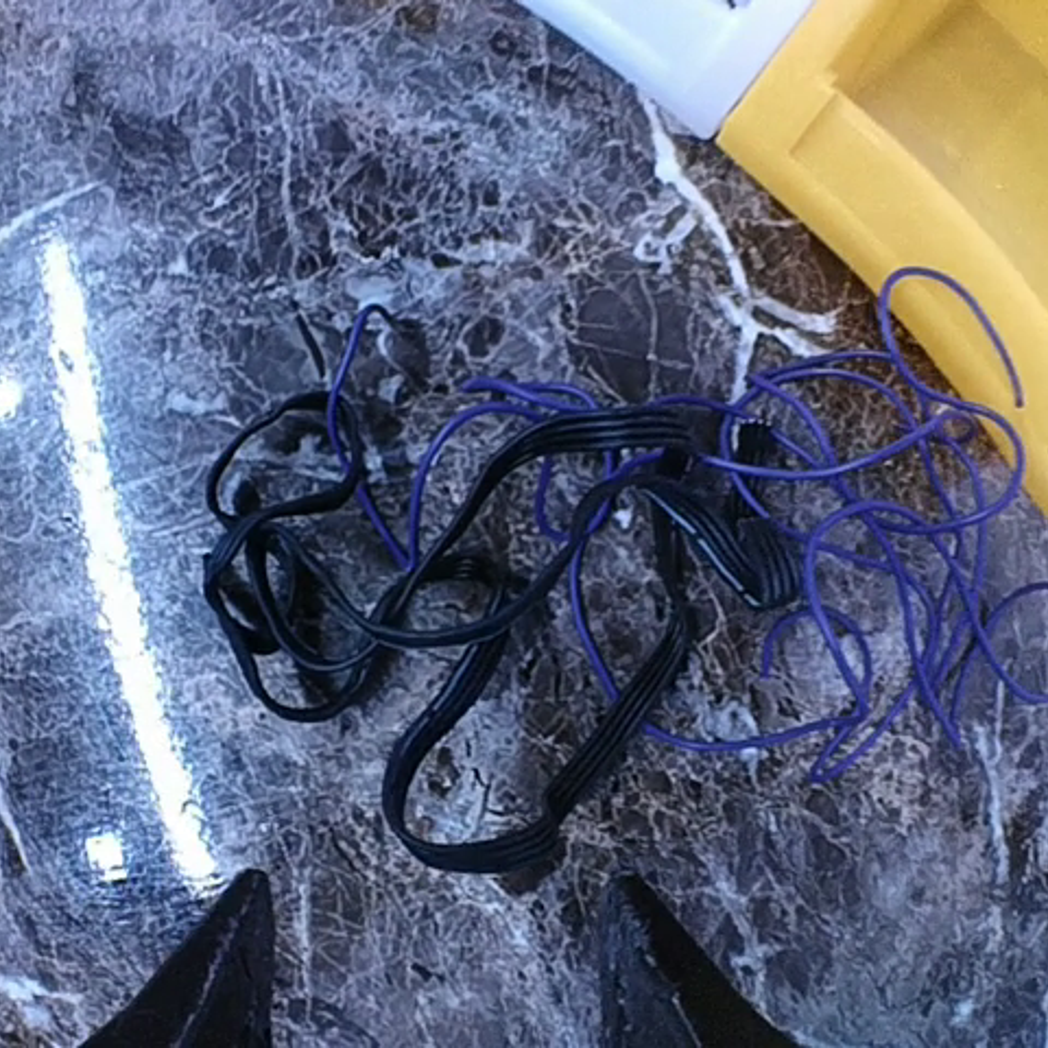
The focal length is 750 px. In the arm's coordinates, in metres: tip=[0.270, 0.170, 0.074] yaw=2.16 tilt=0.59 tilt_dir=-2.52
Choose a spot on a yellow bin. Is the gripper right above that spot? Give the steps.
Yellow bin: at (966, 140)
Going straight down, the gripper lands at: (444, 804)
Gap right in the picture: about 0.161 m
Gap up in the picture: about 0.178 m
Picture right, in the arm's axes = (cos(yaw), sin(yaw)) = (cos(2.16), sin(2.16)) = (-0.556, 0.831)
Picture up, in the arm's axes = (-sin(yaw), cos(yaw)) = (-0.831, -0.556)
Move = gap right * picture right + gap up * picture up = 0.161 * (-0.556, 0.831) + 0.178 * (-0.831, -0.556) = (-0.237, 0.035) m
Goal = tip + move = (0.270, 0.170) + (-0.237, 0.035) = (0.033, 0.205) m
Length of the move = sqrt((-0.237)^2 + 0.035^2) = 0.240 m
Lined up (within 0.02 m)? 0.240 >= 0.02, so no
